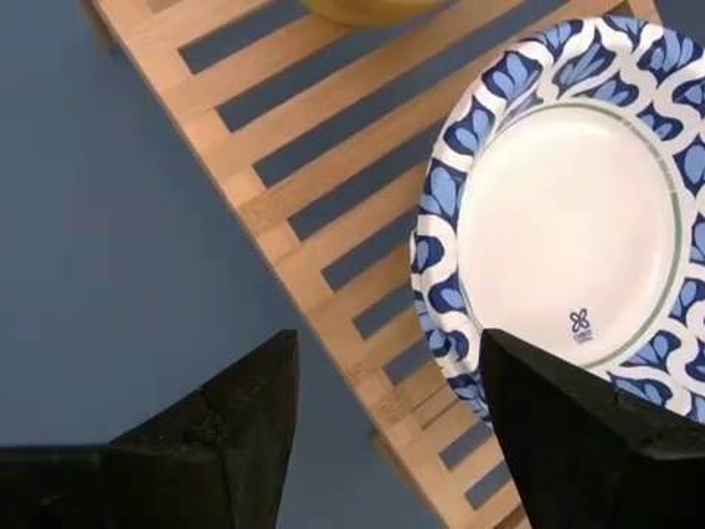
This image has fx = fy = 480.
Estimate how far from the lens point (698, 347) is. Answer: 9.1 inches
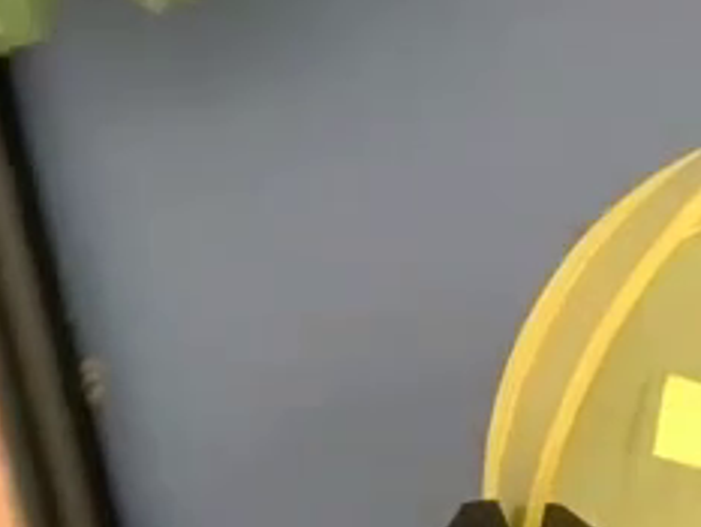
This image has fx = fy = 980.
Estimate how far from the lens point (612, 76) is. Answer: 10.8 inches
